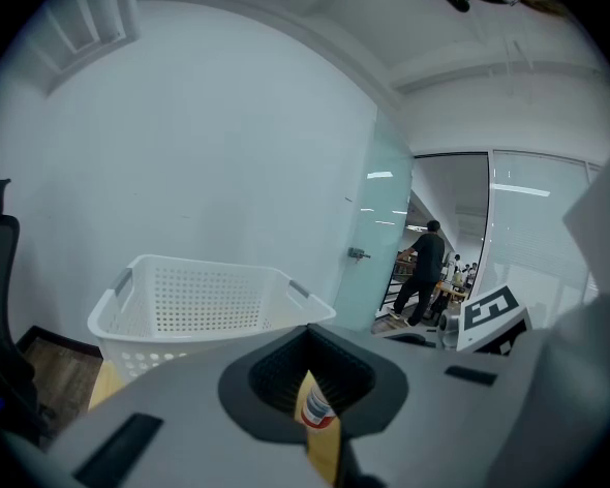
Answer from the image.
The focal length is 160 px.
Looking at this photo, what's the depth of pixel column 294, row 290? Use centimeters. Format: JSON

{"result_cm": 37.4}

is pixel column 303, row 269 more distant from the lens than pixel column 246, row 316
Format: JSON

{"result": true}

Camera distance of pixel column 306, row 103? Use centimeters. Format: JSON

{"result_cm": 83.3}

What's the depth of pixel column 264, row 253 in this frame? Use centimeters. Format: JSON

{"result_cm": 92.8}

How far off is pixel column 260, row 183 from whoever took this picture? Use centimeters. Format: JSON

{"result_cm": 82.3}

Report the depth value at pixel column 223, row 144. Use centimeters. Format: JSON

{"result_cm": 67.0}

